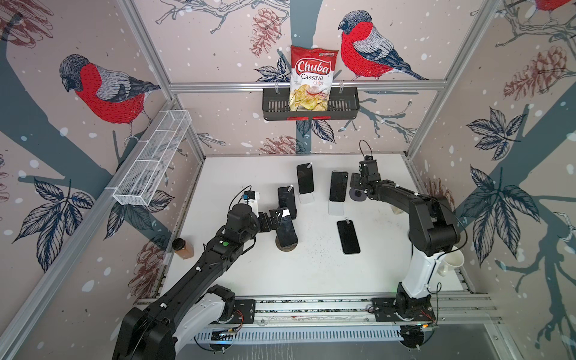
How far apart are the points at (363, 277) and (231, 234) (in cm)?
54.6
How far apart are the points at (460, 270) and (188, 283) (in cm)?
97.8
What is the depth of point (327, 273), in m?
0.834
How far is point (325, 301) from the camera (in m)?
0.776
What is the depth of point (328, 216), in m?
0.987
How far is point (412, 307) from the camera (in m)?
0.651
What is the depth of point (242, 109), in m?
1.071
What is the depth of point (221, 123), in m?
1.116
